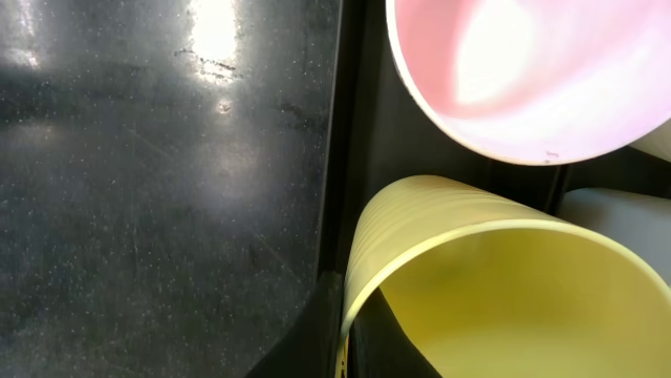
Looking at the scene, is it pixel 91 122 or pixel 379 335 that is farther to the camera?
pixel 91 122

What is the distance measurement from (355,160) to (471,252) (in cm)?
6.6

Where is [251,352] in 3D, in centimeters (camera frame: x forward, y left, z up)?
(20.3, 4.6, -9.7)

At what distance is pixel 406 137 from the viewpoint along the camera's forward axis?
6.30 inches

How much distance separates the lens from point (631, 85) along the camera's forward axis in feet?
0.295

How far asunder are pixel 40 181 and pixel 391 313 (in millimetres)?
200

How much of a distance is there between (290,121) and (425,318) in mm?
107

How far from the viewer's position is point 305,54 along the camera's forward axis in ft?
0.519

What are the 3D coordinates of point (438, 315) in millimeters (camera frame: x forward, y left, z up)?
(134, -44, -50)

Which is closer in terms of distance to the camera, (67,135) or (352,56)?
(352,56)

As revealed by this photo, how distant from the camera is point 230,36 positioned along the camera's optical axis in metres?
0.157

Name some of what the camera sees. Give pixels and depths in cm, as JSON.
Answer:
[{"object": "yellow cup", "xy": [493, 284], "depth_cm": 13.3}]

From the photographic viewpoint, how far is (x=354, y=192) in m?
0.168

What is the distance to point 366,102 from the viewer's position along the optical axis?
15.6 cm

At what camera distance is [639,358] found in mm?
83

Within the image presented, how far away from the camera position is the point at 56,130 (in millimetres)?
173

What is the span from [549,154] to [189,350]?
213mm

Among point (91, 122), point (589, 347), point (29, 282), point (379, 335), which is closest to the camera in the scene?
point (379, 335)
